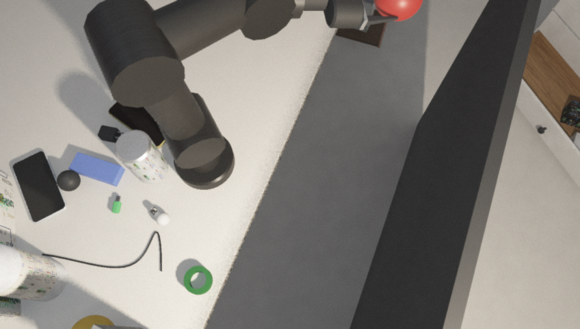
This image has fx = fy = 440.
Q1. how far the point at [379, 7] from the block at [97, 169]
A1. 61.8cm.

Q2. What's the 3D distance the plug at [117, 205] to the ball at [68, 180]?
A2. 10.4cm.

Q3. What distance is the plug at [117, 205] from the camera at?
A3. 86.7cm.

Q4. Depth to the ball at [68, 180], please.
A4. 85.8cm.

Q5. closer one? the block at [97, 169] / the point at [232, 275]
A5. The block at [97, 169].

